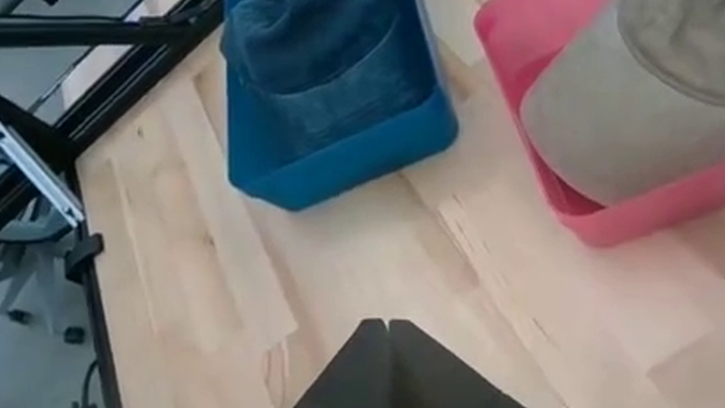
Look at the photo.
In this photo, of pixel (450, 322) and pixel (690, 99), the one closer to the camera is pixel (690, 99).
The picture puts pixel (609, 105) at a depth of three hundred forty-four millimetres.
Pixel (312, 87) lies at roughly four hundred seventy-nine millimetres from the camera.
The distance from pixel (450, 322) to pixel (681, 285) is one hundred forty-three millimetres.
